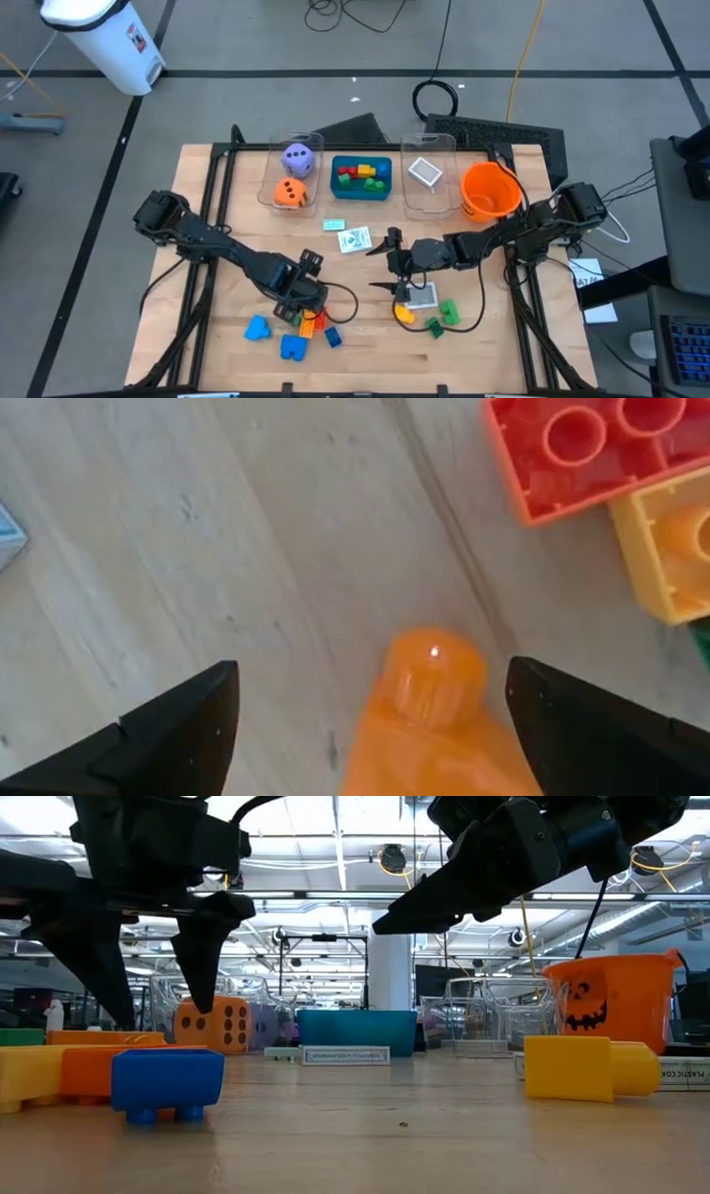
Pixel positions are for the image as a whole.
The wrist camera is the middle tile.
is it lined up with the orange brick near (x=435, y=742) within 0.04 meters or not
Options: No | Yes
Yes
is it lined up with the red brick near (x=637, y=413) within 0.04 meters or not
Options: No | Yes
No
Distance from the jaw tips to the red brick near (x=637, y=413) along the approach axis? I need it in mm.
15 millimeters
